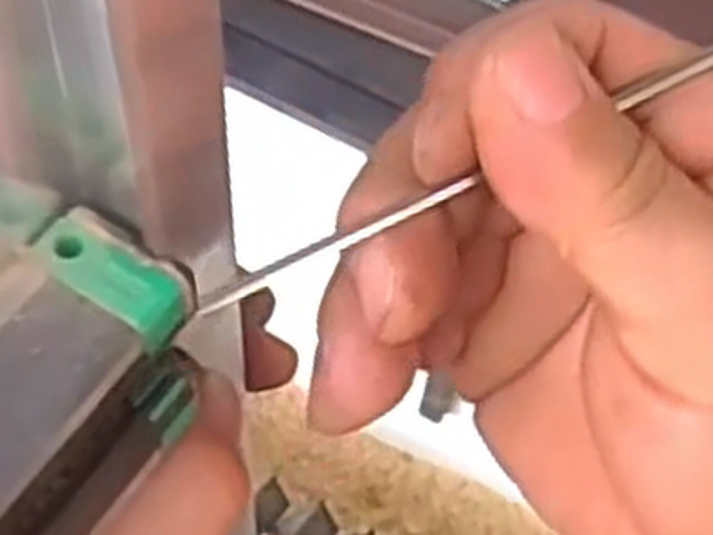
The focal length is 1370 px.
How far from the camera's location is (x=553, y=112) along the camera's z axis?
23.3 cm

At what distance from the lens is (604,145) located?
0.768 ft

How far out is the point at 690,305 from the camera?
23.0 centimetres

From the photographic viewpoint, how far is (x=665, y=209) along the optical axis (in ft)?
0.764

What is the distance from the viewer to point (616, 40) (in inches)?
10.05

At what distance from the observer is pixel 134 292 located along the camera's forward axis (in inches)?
8.36

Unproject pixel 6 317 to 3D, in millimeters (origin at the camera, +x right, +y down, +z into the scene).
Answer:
(-54, 8, 209)

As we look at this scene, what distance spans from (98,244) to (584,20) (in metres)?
0.099

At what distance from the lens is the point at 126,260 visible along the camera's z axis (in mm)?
216

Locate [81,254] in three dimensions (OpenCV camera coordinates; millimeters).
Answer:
(-44, -2, 217)

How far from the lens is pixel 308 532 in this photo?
887 millimetres

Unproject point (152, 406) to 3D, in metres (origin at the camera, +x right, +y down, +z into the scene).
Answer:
(-0.036, 0.024, 0.235)

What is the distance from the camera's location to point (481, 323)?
0.935ft
